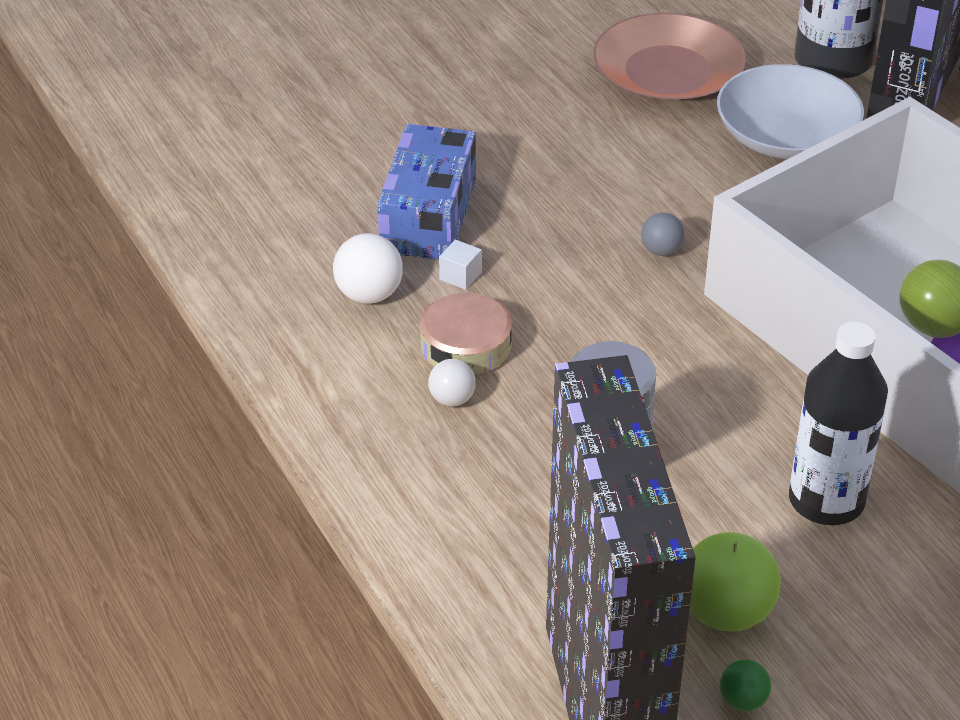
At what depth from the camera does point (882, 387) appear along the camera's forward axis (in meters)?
1.545

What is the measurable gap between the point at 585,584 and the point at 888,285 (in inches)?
25.76

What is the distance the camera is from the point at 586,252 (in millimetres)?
1890

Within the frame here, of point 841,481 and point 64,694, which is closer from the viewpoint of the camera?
point 841,481

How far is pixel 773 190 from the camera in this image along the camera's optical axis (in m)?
1.797

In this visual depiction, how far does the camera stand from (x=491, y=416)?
1723mm

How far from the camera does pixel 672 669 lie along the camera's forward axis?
129.0 cm

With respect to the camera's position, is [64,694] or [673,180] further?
[64,694]

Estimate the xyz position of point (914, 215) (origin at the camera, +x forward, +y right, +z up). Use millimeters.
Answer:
(1926, 439, 146)

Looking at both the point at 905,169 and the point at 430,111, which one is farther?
the point at 430,111

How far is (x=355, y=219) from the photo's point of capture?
1.928 meters

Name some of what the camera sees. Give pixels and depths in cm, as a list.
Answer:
- plate (668,55): 213.2 cm
- bowl (787,108): 205.7 cm

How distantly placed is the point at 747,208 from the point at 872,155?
0.559ft

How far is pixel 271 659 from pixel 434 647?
0.822 metres

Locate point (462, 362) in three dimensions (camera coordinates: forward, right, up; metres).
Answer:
(1.719, -0.016, -0.002)

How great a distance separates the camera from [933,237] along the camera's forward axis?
1.901 meters

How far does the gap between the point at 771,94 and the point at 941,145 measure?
26.0 cm

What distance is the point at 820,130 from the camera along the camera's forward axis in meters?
2.029
